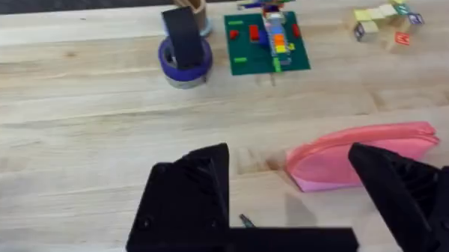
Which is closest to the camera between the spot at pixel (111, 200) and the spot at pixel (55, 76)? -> The spot at pixel (111, 200).
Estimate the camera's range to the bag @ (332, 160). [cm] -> 40.0 centimeters.
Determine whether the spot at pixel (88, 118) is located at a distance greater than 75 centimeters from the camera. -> No.
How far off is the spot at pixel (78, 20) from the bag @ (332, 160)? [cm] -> 58.7 centimeters.
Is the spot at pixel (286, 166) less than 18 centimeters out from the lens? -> No.
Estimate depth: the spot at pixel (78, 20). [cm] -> 59.9 centimeters.
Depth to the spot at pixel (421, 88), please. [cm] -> 54.1 centimeters.
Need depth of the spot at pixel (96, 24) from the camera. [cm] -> 59.6 centimeters.
